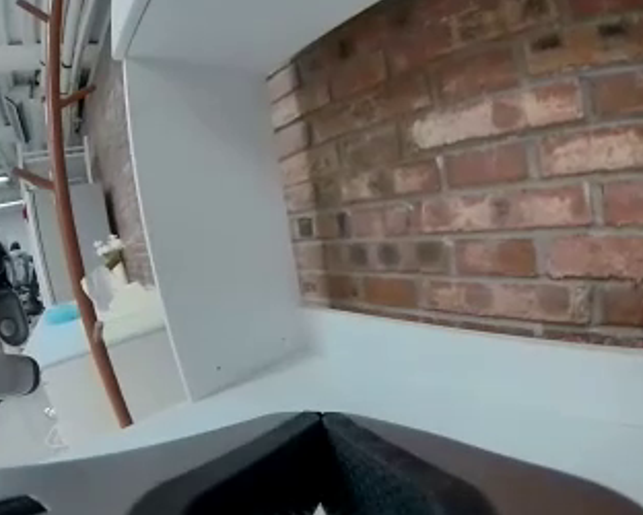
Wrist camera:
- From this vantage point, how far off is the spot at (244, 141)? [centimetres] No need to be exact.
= 49
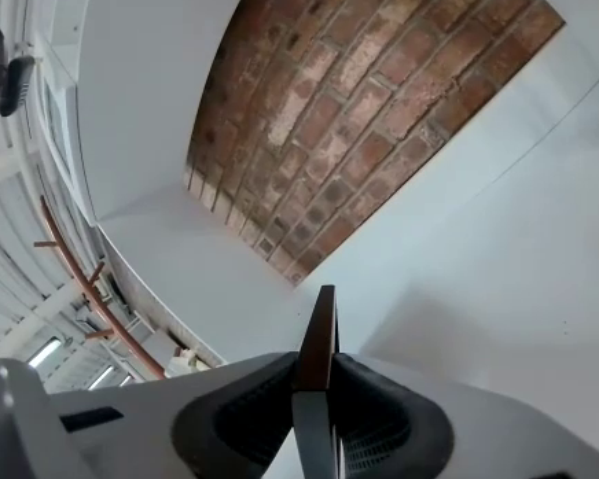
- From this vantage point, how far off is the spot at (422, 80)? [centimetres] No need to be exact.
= 26
